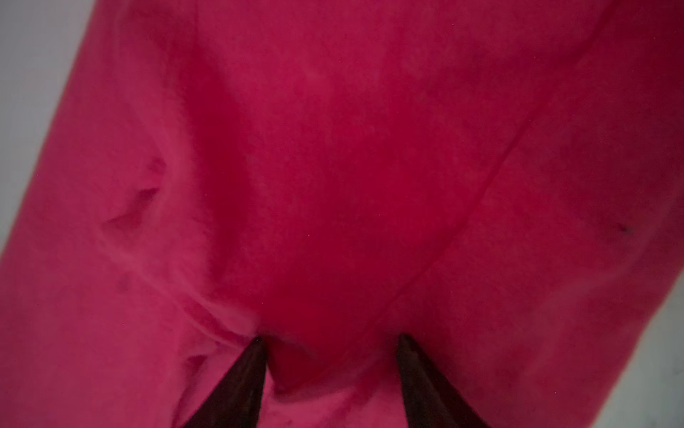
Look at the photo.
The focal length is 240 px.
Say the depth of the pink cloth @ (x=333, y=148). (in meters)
About 0.086 m
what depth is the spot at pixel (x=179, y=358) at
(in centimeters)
About 10.2 cm
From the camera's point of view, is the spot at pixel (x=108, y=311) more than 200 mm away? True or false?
False
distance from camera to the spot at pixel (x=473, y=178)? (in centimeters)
About 8.2 cm
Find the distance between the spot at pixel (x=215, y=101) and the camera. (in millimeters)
About 85 mm
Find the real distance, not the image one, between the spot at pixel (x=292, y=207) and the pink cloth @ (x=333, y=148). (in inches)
About 1.0 in
